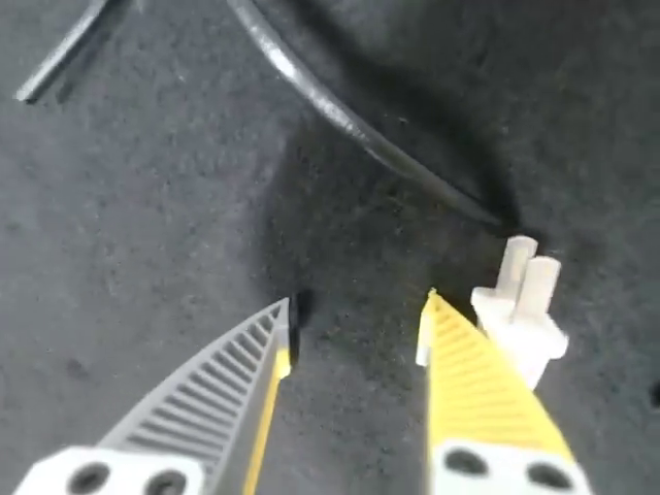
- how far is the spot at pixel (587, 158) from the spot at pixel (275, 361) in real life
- about 8.3 cm
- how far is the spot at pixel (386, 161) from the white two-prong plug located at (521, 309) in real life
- about 4.6 cm
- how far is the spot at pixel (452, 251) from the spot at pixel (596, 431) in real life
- about 5.7 cm
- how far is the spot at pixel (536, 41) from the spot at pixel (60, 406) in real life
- about 19.3 cm
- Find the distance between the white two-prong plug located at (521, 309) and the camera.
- about 10.8 cm
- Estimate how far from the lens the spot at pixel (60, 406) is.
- about 17.7 cm
